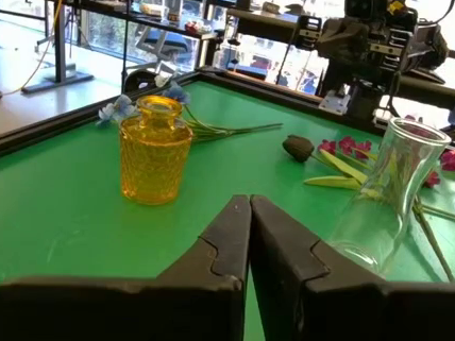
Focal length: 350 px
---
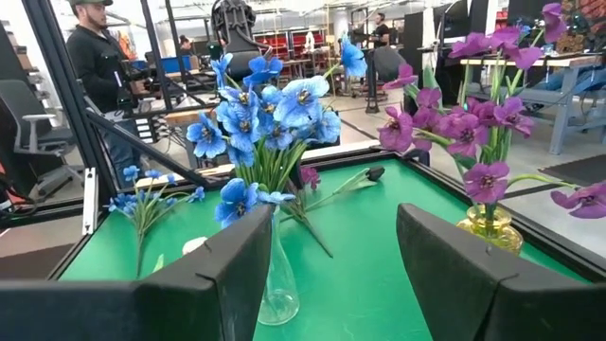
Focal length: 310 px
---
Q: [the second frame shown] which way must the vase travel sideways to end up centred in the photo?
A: left
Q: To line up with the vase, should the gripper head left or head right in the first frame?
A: left
